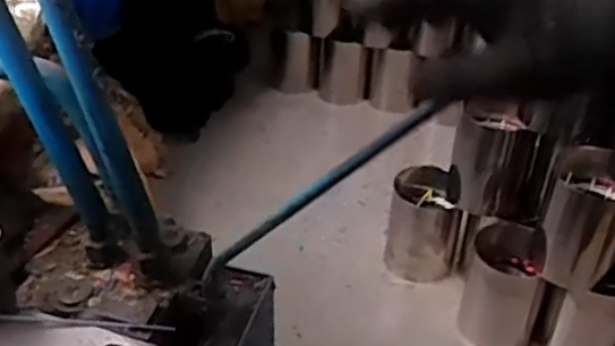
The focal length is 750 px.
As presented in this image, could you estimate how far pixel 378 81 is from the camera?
1724 millimetres

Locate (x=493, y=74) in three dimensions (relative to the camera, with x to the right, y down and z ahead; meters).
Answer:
(0.099, -0.053, 0.404)

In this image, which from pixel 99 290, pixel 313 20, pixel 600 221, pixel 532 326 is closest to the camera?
pixel 99 290

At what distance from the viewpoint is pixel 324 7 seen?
1699 millimetres

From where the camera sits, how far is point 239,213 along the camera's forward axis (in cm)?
145.7

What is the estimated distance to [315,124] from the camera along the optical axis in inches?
66.26

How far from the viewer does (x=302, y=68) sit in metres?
1.774

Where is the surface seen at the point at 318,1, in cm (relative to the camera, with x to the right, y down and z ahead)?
(2.5, -38.7, 170.9)

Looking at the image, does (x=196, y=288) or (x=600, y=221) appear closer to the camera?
(x=196, y=288)

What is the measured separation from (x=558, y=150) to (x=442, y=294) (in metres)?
0.340

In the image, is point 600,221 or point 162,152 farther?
point 162,152

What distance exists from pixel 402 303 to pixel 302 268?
0.584ft

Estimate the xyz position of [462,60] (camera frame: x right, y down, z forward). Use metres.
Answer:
(0.084, -0.060, 0.408)

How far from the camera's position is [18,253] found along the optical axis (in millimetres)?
789

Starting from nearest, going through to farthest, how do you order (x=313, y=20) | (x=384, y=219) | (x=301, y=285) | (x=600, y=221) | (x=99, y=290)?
(x=99, y=290)
(x=600, y=221)
(x=301, y=285)
(x=384, y=219)
(x=313, y=20)

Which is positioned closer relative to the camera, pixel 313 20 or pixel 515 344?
pixel 515 344

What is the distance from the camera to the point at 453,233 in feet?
4.040

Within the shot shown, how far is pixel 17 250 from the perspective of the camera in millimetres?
789

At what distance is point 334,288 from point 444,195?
248mm

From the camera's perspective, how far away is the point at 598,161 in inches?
41.66

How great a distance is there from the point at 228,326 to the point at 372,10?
19.07 inches

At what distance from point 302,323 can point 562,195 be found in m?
0.436

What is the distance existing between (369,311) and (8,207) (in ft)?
1.983
